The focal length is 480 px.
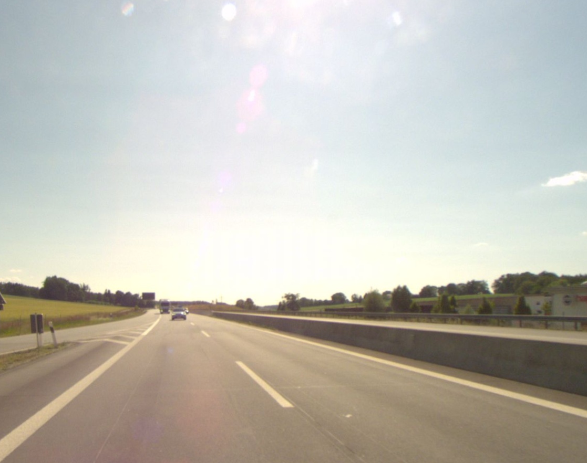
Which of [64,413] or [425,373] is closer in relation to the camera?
[64,413]

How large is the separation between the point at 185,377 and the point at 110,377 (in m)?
1.90

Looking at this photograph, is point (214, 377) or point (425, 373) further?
point (425, 373)

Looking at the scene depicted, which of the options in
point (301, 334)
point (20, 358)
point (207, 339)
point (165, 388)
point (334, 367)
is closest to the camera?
point (165, 388)

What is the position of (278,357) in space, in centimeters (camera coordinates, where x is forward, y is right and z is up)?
(1447, -53, -384)

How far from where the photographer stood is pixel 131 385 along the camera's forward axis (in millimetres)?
9440

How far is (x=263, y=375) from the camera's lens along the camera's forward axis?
10.9 m

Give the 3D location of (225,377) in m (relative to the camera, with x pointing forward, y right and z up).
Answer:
(10.64, -1.59, -3.33)

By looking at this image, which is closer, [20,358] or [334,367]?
[334,367]

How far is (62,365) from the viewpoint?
42.3 feet

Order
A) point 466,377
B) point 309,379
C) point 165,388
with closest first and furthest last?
1. point 165,388
2. point 309,379
3. point 466,377

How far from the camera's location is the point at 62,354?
15.9m

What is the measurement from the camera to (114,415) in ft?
22.0

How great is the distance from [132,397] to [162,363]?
5.17 metres

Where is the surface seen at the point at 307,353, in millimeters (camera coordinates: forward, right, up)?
(16166, 362, -4079)

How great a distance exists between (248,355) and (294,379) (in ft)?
17.3

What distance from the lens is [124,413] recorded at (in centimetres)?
683

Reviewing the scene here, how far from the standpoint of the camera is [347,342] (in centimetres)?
1848

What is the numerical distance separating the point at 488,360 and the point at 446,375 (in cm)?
88

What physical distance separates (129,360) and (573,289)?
3444 inches

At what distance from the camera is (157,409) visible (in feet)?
23.5

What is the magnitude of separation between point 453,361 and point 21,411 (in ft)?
31.0

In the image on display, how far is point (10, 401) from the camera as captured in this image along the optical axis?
7.47 meters
